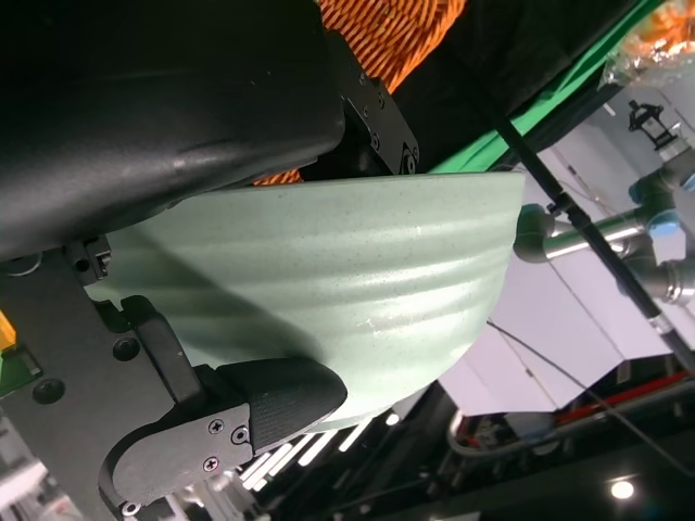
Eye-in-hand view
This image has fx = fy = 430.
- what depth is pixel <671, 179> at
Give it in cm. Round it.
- 104 centimeters
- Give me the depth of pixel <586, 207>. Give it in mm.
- 1531 millimeters
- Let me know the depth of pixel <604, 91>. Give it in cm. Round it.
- 92 centimeters
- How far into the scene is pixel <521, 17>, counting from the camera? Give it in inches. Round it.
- 24 inches
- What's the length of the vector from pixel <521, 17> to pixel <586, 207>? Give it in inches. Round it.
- 43 inches
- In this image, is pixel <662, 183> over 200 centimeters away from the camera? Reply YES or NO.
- NO
